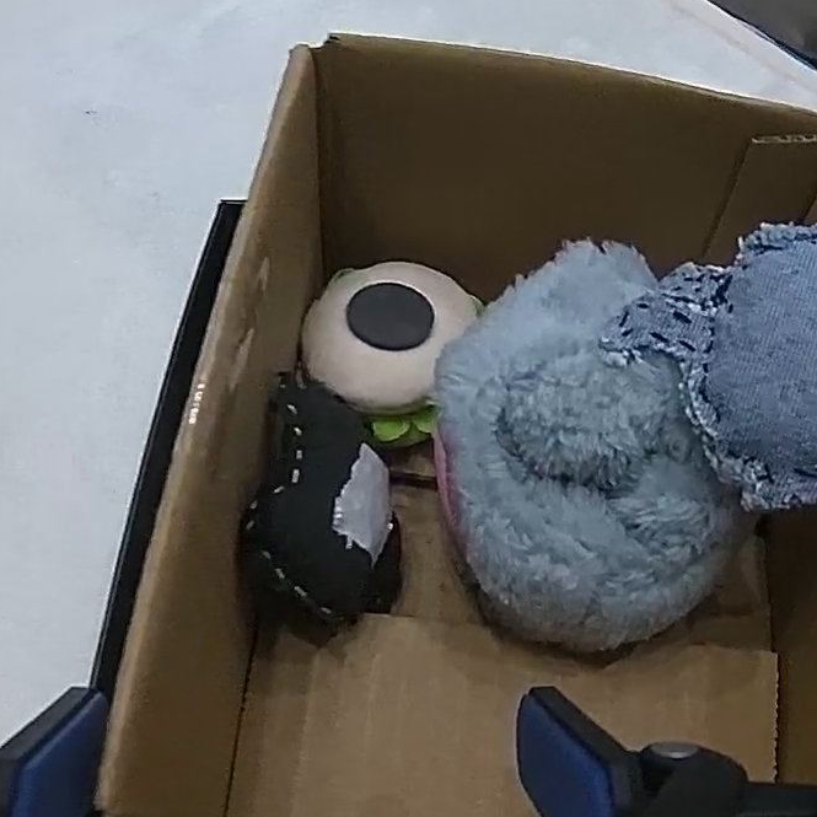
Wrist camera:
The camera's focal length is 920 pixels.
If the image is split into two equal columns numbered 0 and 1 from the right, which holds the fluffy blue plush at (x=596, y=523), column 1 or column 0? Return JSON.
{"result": "column 0"}
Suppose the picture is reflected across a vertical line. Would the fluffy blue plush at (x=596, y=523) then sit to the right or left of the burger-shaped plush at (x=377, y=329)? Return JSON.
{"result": "left"}
